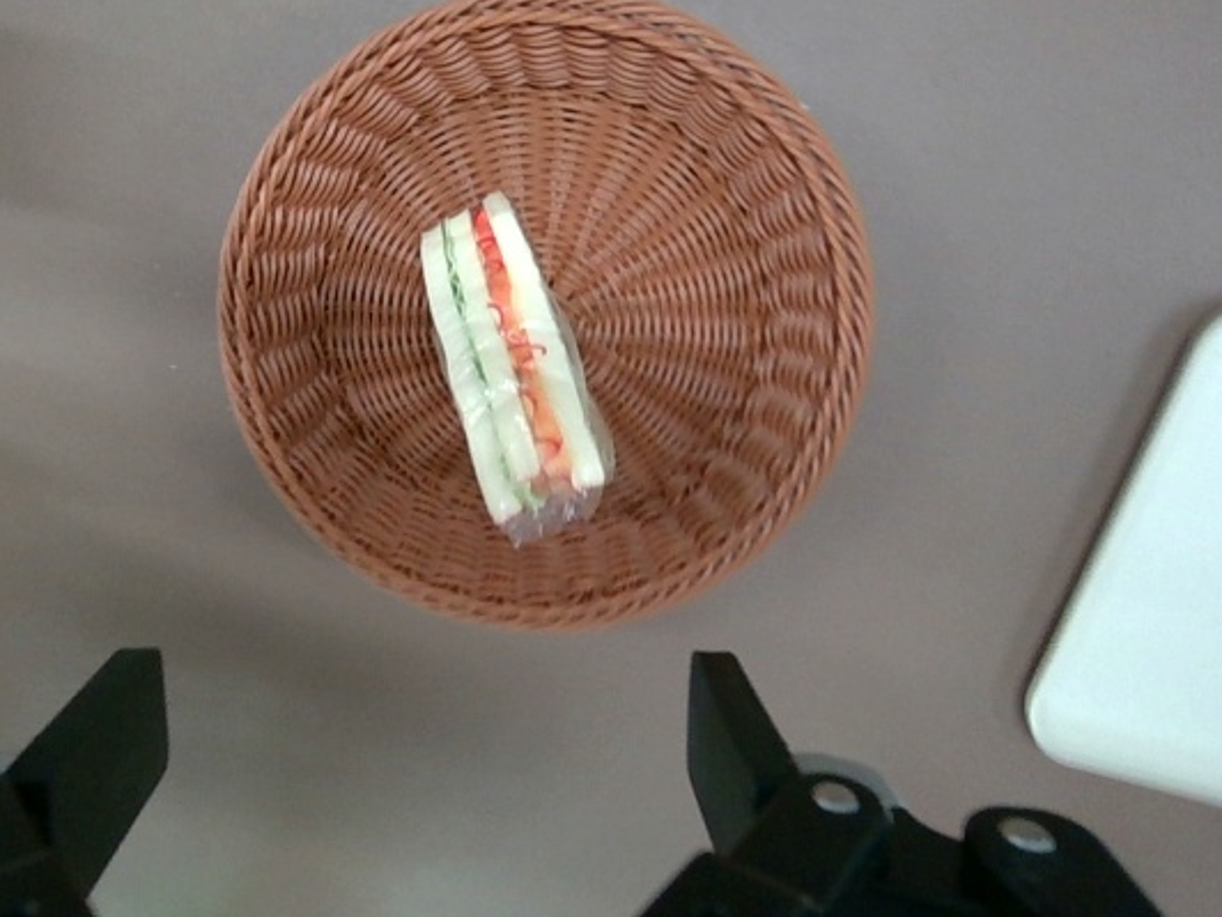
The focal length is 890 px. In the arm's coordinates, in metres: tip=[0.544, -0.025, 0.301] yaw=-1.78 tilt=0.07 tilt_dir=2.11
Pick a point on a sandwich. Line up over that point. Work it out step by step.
Sandwich: at (511, 373)
Going straight down, the gripper lands at: (492, 403)
Gap right in the image ≈ 0.007 m
Gap up in the image ≈ 0.011 m
Image right, in the arm's axes = (cos(yaw), sin(yaw)) = (cos(-1.78), sin(-1.78)) = (-0.208, -0.978)
Image up, in the arm's axes = (-sin(yaw), cos(yaw)) = (0.978, -0.208)
Move = gap right × image right + gap up × image up = 0.007 × (-0.208, -0.978) + 0.011 × (0.978, -0.208) = (0.009, -0.009) m
Target = tip + move = (0.544, -0.025) + (0.009, -0.009) = (0.553, -0.034) m
Distance to move = √(0.009² + (-0.009)²) = 0.013 m
Lined up to begin with (within 0.02 m)? 0.013 < 0.02, so yes
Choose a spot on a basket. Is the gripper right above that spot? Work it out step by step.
Basket: at (722, 159)
Going straight down, the gripper lands at: (492, 403)
Gap right in the image ≈ 0.103 m
Gap up in the image ≈ 0.096 m
Image right, in the arm's axes = (cos(yaw), sin(yaw)) = (cos(-1.78), sin(-1.78)) = (-0.208, -0.978)
Image up, in the arm's axes = (-sin(yaw), cos(yaw)) = (0.978, -0.208)
Move = gap right × image right + gap up × image up = 0.103 × (-0.208, -0.978) + 0.096 × (0.978, -0.208) = (0.072, -0.121) m
Target = tip + move = (0.544, -0.025) + (0.072, -0.121) = (0.616, -0.146) m
Distance to move = √(0.072² + (-0.121)²) = 0.141 m
Lined up (within 0.02 m)? 0.141 ≥ 0.02, so no
